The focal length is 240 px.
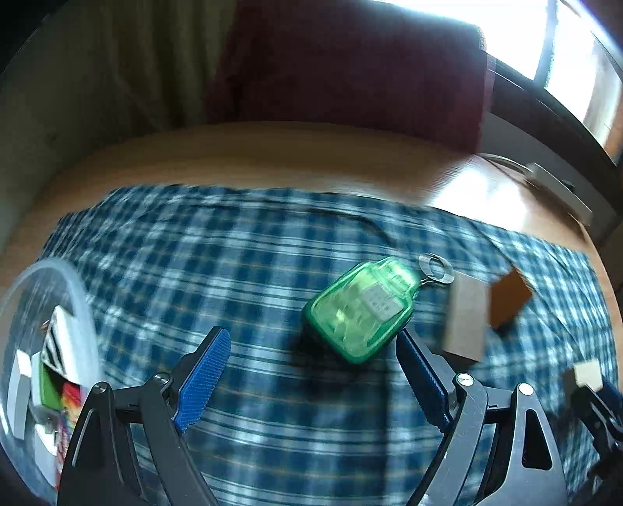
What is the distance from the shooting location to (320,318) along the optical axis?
0.105 metres

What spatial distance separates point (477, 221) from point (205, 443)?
26.0cm

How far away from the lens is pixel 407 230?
0.546 feet

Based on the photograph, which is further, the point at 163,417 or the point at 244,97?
the point at 244,97

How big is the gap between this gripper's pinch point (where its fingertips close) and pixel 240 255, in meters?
0.064

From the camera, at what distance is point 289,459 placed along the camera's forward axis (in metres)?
0.083

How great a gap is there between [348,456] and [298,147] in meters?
0.268

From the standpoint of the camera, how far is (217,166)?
21.5 cm

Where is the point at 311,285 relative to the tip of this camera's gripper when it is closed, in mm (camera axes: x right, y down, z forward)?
(1, -23, 8)

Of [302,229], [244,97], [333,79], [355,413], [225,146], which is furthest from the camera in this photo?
[244,97]

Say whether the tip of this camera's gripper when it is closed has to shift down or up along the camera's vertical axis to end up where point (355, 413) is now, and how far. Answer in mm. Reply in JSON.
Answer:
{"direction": "down", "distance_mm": 36}

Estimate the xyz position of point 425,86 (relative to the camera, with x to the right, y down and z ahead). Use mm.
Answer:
(168, -262, 250)

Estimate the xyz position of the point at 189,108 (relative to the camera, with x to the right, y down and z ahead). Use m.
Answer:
(-0.275, -0.354, 0.407)

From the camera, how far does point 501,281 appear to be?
0.419ft

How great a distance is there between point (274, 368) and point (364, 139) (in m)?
0.269

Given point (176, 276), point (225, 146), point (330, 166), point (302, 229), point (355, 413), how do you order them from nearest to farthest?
1. point (355, 413)
2. point (176, 276)
3. point (302, 229)
4. point (330, 166)
5. point (225, 146)

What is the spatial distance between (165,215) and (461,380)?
0.219 meters

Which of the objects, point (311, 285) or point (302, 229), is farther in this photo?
point (302, 229)

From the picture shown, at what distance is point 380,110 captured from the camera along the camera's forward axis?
298mm

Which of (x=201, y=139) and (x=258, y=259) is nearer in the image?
(x=258, y=259)

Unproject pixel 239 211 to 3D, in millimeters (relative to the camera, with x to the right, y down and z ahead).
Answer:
(-54, -40, 172)

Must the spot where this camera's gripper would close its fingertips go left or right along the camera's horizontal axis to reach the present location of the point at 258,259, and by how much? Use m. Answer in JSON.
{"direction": "left", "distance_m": 0.033}

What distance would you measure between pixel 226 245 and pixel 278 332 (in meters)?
0.070

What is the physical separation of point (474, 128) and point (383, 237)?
0.307 meters

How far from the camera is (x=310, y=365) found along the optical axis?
0.111 m

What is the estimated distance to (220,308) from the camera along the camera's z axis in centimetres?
12.7

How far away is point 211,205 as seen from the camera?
0.576 feet
